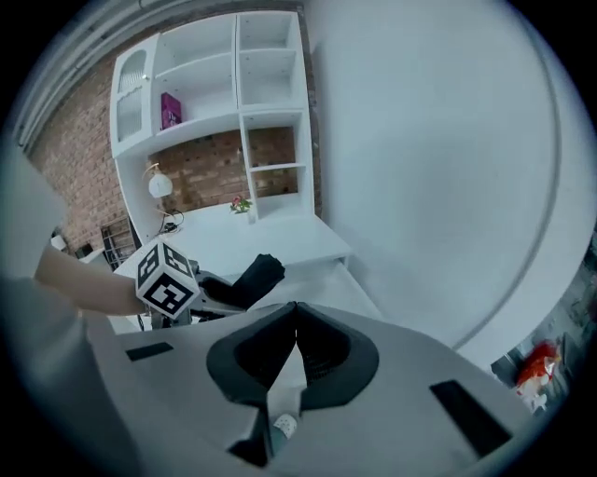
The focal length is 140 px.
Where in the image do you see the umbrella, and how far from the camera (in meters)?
(256, 275), 0.259 meters

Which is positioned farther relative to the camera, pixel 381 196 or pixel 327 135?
pixel 327 135

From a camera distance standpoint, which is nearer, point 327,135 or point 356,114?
point 356,114

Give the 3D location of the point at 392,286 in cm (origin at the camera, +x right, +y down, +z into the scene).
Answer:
(34.8, 19.1, 45.5)

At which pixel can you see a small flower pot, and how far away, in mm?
[242,205], 600 mm

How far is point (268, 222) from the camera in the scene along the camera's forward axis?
25.07 inches

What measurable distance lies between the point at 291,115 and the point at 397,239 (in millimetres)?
665

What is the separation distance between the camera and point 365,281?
616 millimetres

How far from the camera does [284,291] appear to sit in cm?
35.5

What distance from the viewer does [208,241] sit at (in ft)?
1.729

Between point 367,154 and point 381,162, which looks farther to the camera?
point 367,154

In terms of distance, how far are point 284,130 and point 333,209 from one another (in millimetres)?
551

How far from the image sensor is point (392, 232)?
427mm

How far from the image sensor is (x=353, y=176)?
0.564 meters

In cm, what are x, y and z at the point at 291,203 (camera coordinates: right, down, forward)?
(-4.4, -18.4, 79.2)

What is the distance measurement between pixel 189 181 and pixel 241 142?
41.2 centimetres

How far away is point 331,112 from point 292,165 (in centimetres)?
36.6

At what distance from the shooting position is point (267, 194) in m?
0.890

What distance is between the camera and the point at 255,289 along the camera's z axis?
0.258 m

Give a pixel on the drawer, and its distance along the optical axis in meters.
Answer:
(347,291), 0.344 meters
